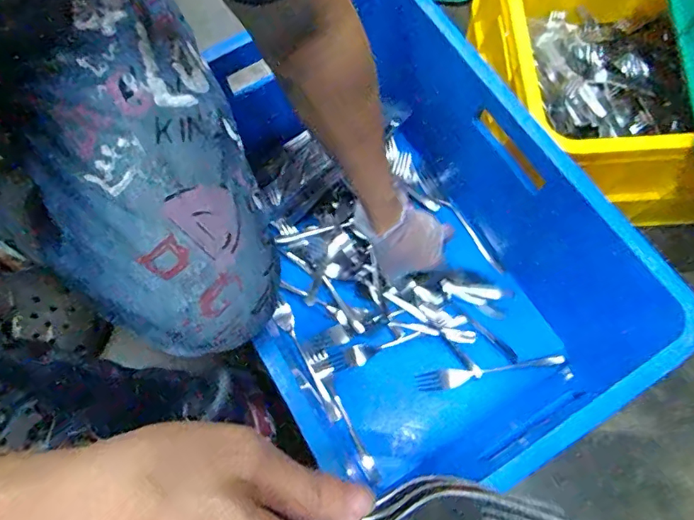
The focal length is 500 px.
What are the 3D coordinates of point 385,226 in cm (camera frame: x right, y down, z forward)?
(4.0, -3.4, 51.6)

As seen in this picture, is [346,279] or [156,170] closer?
[156,170]

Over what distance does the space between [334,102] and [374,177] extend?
0.086m

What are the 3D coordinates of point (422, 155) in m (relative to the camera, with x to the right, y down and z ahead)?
(0.115, -0.159, 0.754)

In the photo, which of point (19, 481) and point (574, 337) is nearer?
point (19, 481)

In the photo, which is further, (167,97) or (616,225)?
(616,225)

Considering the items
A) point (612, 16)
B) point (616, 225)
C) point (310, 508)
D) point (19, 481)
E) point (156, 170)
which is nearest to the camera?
point (19, 481)

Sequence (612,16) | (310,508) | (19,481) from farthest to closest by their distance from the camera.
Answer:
(612,16), (310,508), (19,481)

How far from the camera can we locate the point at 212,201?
34.3 centimetres

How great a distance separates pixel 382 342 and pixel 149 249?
0.405 m

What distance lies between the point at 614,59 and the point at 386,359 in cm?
55.6

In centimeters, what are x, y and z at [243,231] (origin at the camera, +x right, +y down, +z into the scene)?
(-7.4, -2.0, 35.2)

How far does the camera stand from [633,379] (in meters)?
0.500

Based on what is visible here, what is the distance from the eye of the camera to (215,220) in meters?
0.340

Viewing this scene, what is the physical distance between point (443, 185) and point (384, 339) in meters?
0.250

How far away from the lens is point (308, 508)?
20.0cm

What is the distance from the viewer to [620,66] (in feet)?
2.398

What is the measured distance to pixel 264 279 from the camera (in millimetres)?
355

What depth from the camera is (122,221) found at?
0.325 metres

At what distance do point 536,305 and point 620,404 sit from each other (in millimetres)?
184

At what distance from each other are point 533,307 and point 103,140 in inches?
22.13

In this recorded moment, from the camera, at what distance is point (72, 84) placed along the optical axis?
329mm

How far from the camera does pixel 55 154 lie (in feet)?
1.101
